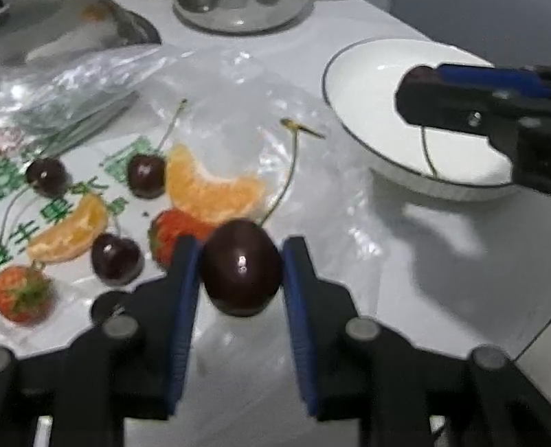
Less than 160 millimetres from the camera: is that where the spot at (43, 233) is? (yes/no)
no
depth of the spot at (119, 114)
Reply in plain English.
Maybe 305 millimetres.
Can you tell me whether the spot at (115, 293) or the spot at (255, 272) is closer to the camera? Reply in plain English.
the spot at (255, 272)
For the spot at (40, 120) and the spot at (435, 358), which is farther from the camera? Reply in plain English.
Probably the spot at (40, 120).
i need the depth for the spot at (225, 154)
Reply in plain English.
Roughly 269 millimetres.
